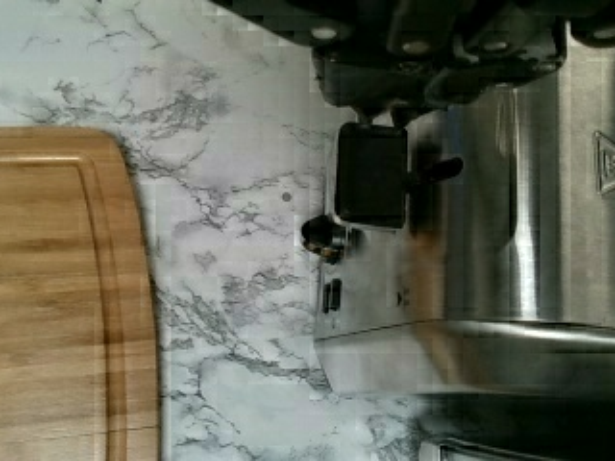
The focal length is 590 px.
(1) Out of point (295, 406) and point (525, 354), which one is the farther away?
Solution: point (295, 406)
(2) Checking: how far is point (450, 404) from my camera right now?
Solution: about 36.2cm
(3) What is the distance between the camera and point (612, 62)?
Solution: about 21.0cm
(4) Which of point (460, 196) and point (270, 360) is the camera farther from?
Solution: point (270, 360)
